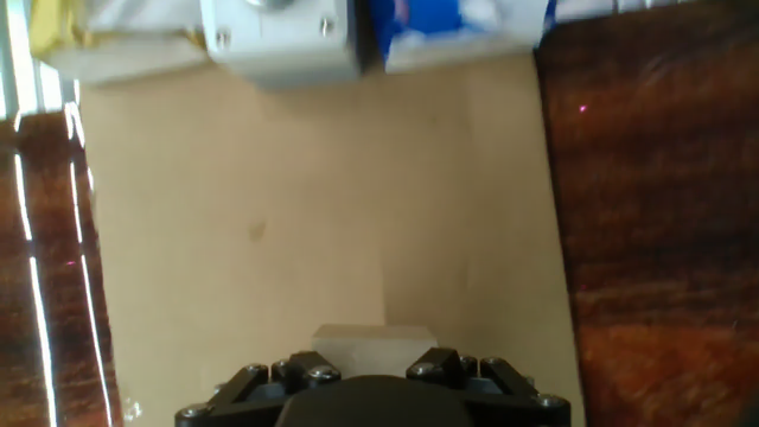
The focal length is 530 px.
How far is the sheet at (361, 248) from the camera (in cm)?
34.0
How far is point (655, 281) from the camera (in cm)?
32.9
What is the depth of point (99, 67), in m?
0.320
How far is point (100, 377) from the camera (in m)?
0.352
